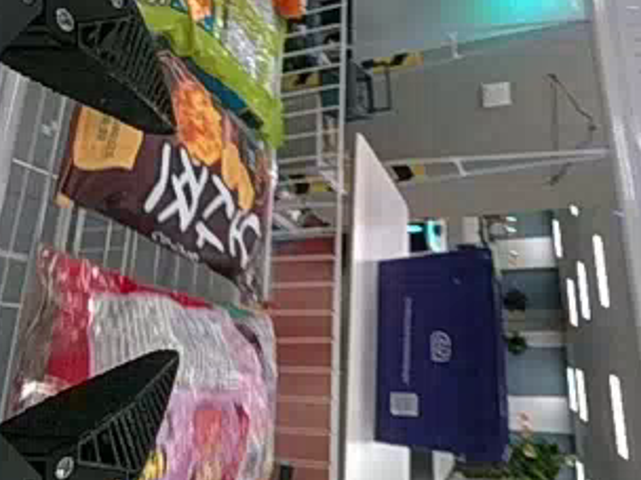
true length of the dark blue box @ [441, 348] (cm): 49
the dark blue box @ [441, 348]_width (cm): 33
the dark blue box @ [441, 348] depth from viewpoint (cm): 118
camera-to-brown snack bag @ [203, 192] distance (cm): 36
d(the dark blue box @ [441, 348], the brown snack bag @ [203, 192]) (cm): 95
